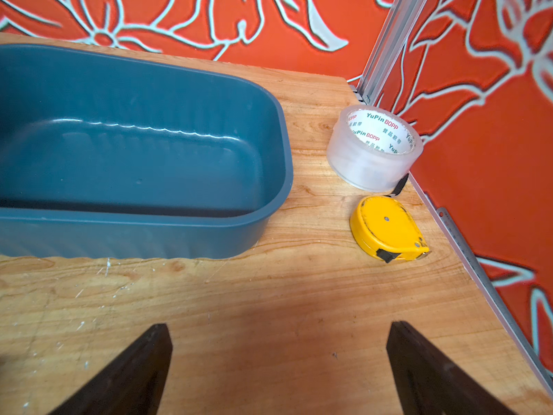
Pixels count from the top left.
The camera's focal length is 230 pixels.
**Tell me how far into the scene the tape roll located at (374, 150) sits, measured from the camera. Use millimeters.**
234 millimeters

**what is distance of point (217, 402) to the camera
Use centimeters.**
13.5 centimeters

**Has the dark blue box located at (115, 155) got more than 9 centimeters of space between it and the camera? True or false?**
true

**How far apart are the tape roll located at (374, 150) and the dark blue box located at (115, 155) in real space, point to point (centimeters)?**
25.1 centimeters

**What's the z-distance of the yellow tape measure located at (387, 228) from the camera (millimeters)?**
208 millimeters

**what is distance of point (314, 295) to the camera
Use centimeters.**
18.2 centimeters

